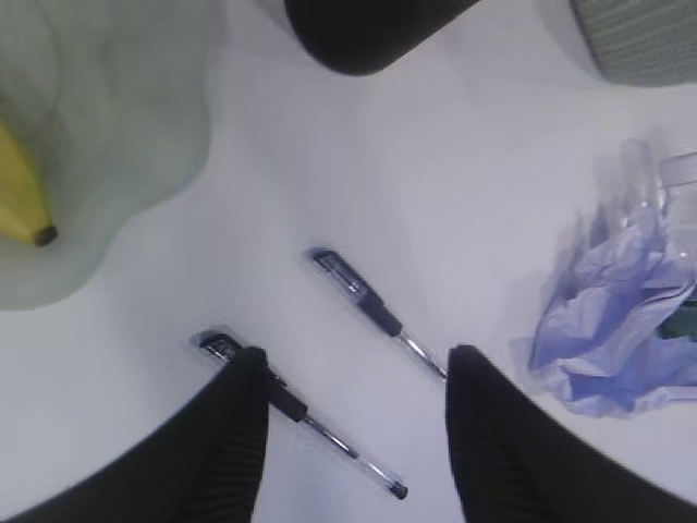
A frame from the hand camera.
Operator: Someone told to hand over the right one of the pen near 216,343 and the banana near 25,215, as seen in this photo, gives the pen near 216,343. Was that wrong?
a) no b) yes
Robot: a
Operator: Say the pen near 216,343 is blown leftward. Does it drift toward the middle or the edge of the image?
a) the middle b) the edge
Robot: b
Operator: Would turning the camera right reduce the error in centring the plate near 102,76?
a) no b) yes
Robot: a
